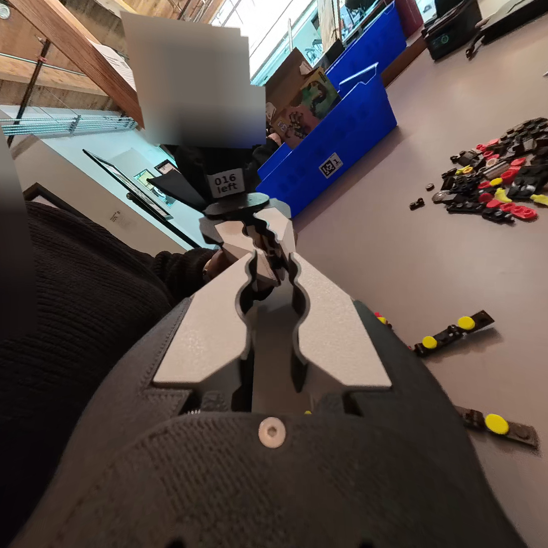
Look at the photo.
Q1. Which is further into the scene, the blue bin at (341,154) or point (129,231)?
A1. point (129,231)

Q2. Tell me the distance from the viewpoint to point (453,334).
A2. 14.6 centimeters

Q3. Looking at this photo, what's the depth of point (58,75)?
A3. 327.6 centimeters

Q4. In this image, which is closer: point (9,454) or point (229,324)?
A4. point (229,324)

